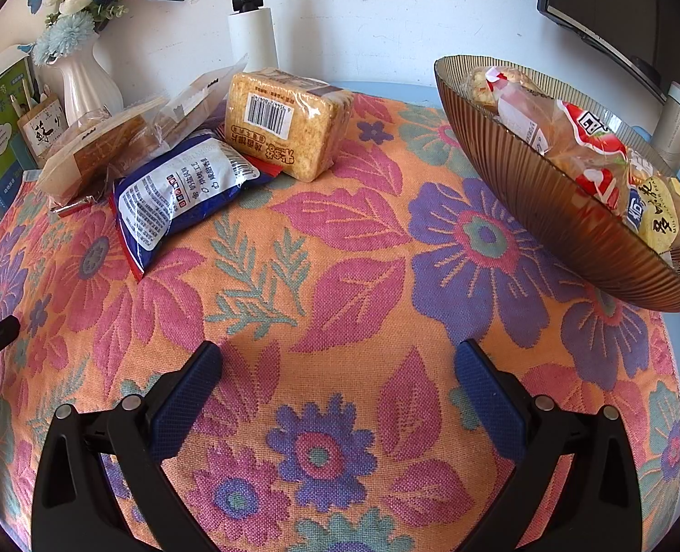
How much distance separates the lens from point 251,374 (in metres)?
0.106

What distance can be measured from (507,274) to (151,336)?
7.25 inches

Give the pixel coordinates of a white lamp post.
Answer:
(253,27)

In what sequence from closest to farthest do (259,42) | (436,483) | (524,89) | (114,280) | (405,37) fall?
(436,483), (524,89), (114,280), (259,42), (405,37)

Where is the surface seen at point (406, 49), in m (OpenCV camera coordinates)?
(0.089, -0.295, 0.272)

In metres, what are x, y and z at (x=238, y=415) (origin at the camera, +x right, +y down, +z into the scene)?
(-0.040, 0.056, 0.097)

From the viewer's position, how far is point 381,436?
0.306 feet

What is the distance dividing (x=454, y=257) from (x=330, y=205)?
0.075 m

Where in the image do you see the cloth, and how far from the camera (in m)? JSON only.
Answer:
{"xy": [335, 265], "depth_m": 0.136}

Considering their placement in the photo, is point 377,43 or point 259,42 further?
point 377,43

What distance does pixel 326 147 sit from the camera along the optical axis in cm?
15.1

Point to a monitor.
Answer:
(610, 13)

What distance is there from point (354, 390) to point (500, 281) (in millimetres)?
92

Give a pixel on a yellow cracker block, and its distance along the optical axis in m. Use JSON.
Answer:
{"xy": [289, 121], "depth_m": 0.143}

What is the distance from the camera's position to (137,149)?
13.0 cm

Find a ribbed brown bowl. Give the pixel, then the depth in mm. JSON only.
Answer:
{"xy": [564, 219], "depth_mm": 83}

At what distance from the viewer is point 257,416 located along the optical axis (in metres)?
0.097

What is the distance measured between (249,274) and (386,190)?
0.096 m

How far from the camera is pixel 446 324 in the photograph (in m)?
0.118

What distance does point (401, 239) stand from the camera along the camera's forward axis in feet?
0.477

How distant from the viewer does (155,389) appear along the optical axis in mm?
70

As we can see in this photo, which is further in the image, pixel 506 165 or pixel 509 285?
pixel 509 285
